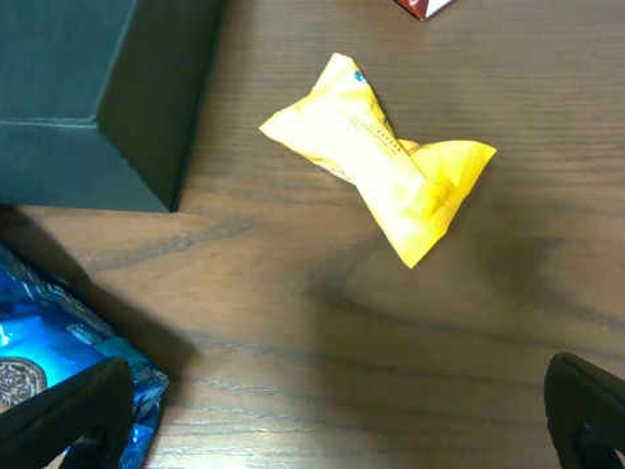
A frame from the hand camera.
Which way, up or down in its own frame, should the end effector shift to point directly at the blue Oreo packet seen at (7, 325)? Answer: down
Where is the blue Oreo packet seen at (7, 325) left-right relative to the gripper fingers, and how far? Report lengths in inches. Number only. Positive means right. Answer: -5.1
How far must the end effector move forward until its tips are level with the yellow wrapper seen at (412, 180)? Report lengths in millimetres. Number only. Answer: 106
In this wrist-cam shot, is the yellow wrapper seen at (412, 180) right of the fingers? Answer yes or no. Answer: yes
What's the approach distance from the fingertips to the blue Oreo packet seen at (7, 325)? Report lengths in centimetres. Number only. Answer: 6.2
